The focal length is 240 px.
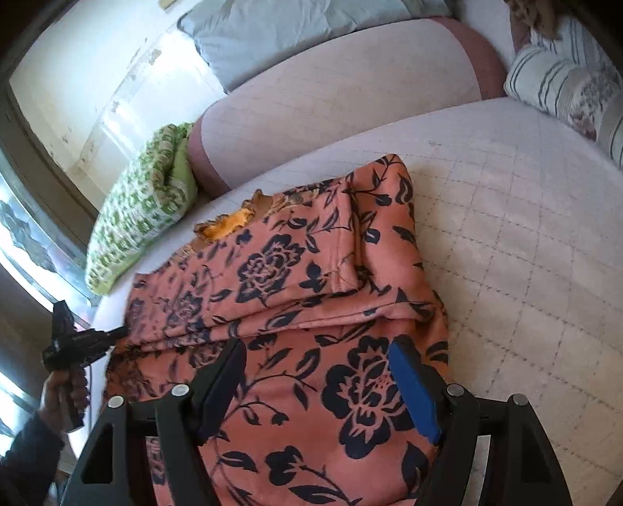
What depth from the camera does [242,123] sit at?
0.488 metres

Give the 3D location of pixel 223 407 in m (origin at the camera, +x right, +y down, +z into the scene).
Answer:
(-0.033, 0.057, 0.074)

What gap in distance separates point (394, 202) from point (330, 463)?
197 millimetres

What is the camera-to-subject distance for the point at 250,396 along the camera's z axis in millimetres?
152

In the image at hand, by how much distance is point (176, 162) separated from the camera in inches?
20.70

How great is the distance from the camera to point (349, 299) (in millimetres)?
165

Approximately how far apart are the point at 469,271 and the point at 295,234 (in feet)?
0.522

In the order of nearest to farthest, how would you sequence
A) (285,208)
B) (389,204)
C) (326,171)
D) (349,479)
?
(349,479) → (389,204) → (285,208) → (326,171)

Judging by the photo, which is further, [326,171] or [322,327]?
[326,171]

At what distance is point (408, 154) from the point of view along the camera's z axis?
0.316m

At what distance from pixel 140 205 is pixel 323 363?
56.1 centimetres

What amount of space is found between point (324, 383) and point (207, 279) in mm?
191

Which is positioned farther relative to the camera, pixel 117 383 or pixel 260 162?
pixel 260 162

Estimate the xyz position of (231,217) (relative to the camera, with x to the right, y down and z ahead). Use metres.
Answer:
(-0.122, -0.055, 0.358)

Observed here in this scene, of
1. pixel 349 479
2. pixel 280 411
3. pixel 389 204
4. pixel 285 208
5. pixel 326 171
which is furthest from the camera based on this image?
pixel 326 171

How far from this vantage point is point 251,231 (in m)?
0.282

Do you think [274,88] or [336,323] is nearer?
[336,323]

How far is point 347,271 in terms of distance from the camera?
17.5 centimetres

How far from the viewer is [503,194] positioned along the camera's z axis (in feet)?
0.615

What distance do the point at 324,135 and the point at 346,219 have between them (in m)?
0.342

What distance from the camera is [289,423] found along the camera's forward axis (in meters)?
0.126

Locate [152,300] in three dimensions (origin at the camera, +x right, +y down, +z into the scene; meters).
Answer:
(-0.241, 0.067, 0.311)

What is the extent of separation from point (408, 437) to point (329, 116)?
52.7 centimetres
